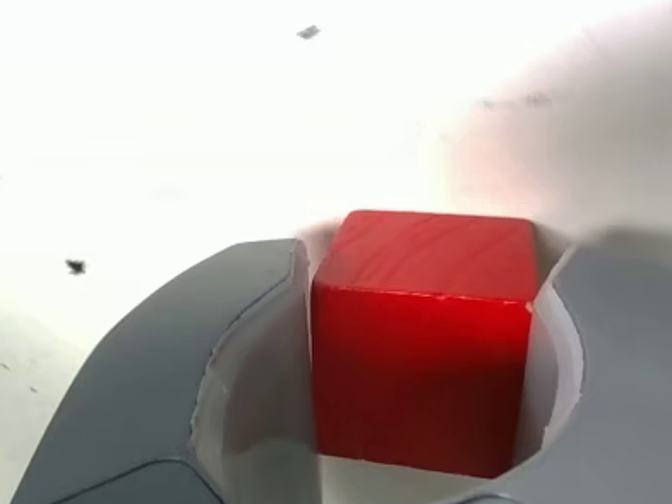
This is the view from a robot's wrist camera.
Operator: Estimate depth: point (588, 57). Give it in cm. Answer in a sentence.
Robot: From the lens, point (588, 57) is about 13.3 cm away.
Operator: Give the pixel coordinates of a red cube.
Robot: (424, 335)
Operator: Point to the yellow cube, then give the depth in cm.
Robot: I can't see the yellow cube here.
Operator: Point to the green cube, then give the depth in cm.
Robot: There isn't a green cube in this view.
